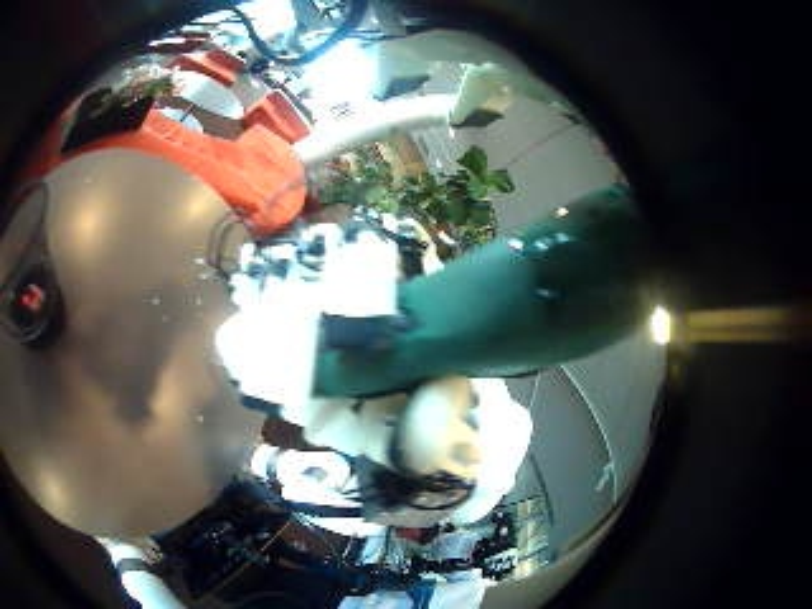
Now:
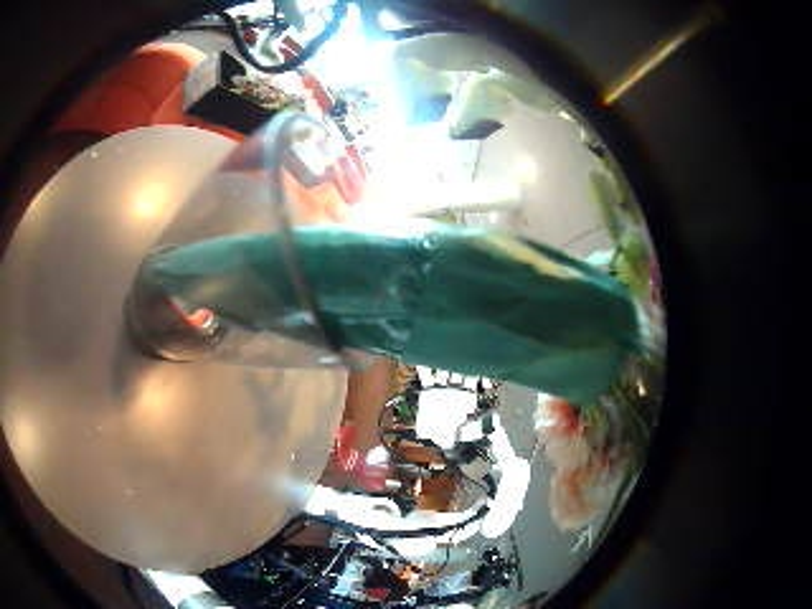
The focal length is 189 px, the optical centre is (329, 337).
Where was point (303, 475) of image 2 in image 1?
[225, 436]
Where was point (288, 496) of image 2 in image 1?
[208, 460]
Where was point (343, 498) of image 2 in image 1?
[281, 456]
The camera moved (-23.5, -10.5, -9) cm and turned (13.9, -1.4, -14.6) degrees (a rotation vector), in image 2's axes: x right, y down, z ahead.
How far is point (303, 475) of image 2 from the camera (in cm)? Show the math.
In image 1: (225, 436)
Lens distortion: too large to triangulate
Estimated depth ~ 42.3 cm
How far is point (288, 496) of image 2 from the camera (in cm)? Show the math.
In image 1: (208, 460)
Lens distortion: too large to triangulate
Estimated depth ~ 36.1 cm
